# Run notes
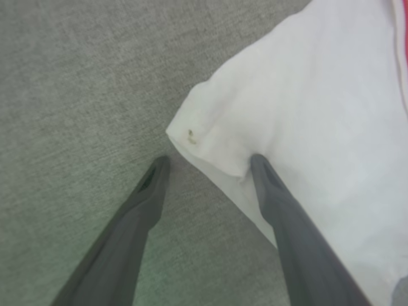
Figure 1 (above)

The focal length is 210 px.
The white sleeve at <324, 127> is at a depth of 0.098 m.
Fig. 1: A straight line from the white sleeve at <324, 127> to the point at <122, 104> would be 0.097 m long.
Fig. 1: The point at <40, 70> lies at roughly 0.096 m from the camera.
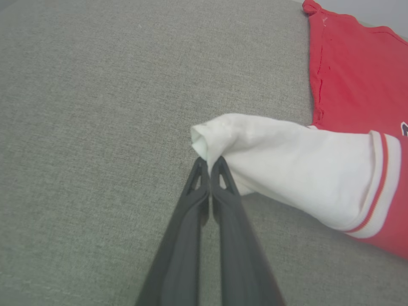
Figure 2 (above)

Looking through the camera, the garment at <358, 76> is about 0.224 m away.
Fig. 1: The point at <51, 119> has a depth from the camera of 0.097 m.
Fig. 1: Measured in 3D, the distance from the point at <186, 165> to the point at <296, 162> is 0.055 m.
